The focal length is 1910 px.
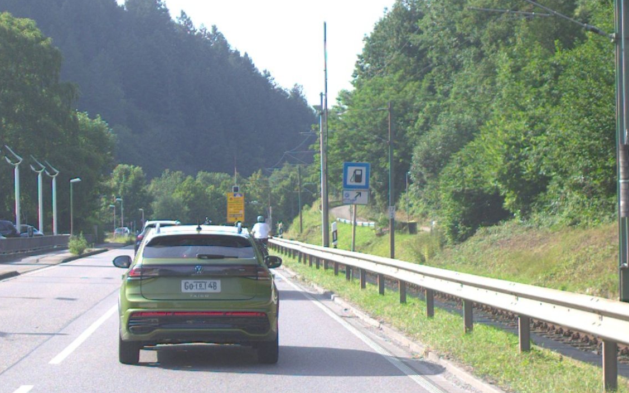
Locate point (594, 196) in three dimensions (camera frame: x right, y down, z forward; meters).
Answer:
(10.44, 0.00, 71.82)

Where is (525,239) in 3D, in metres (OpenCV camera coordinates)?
(8.77, 1.78, 79.87)

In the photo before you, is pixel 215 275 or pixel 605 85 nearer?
pixel 215 275

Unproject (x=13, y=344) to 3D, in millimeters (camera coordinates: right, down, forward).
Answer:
(-3662, 1787, 23099)

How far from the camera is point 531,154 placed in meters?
80.1

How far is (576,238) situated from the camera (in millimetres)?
67526

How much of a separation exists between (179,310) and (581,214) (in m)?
57.4

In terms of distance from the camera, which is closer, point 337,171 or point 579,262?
point 337,171

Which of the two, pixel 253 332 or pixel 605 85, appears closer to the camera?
pixel 253 332

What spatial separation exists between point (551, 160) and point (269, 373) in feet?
194

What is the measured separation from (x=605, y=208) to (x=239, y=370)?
51.6m

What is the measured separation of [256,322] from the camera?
758 inches

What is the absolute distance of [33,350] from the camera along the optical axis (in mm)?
21952

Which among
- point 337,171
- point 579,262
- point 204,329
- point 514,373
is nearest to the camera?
point 514,373

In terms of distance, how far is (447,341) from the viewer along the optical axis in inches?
873

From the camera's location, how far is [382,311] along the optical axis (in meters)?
30.4

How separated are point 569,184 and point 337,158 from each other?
27.6 m

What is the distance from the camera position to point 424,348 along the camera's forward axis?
2332cm

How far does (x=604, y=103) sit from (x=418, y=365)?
43346 mm

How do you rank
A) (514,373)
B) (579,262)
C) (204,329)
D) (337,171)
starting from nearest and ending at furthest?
(514,373), (204,329), (337,171), (579,262)

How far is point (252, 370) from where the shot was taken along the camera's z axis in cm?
1944

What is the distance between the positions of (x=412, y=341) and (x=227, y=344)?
5434 mm

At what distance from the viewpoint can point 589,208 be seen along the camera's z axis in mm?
72621
